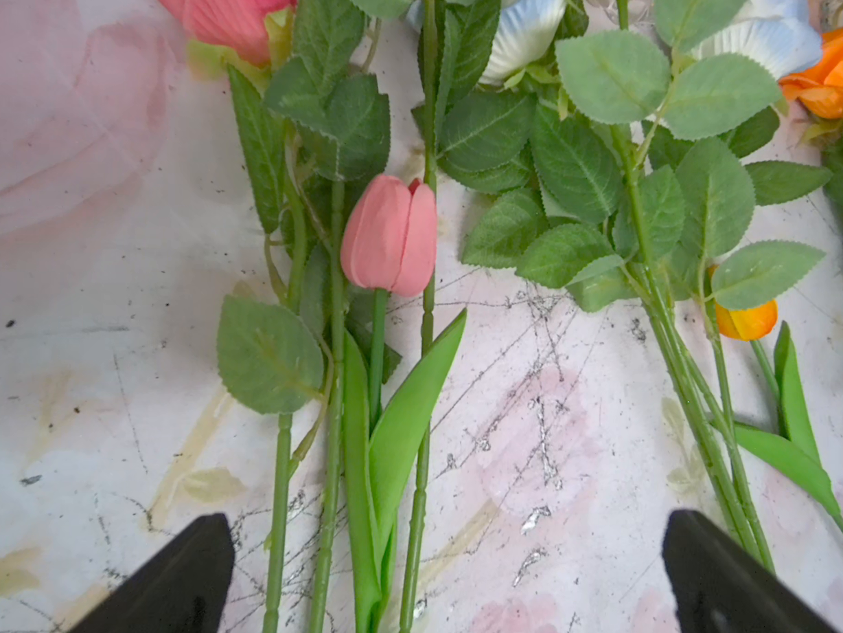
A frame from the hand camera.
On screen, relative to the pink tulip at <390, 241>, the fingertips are lower.
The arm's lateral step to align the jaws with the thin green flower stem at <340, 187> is 4 centimeters to the left.
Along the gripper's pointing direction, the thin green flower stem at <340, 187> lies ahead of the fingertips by 12 centimeters.
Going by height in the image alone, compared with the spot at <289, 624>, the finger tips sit higher.
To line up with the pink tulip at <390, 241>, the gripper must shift left.
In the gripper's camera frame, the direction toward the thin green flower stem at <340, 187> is up.
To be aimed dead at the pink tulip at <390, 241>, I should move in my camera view up.
